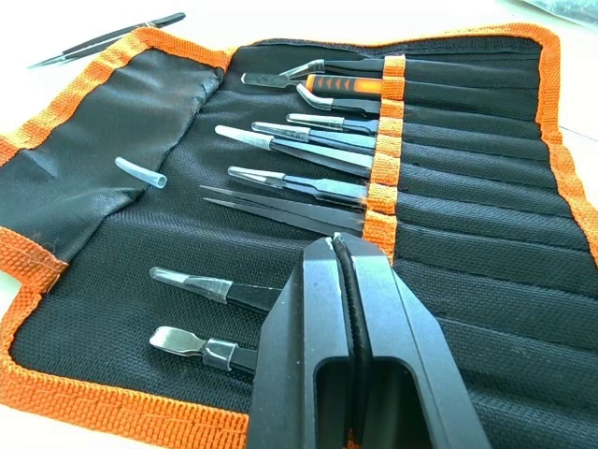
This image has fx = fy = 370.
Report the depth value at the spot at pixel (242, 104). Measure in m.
0.171 m

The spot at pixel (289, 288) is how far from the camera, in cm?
7.7 cm

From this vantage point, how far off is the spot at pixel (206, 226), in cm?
12.9 cm

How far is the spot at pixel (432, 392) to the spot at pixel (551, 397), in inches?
2.3 in

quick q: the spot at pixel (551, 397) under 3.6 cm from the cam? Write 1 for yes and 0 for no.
0

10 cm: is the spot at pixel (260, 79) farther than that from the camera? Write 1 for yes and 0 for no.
1

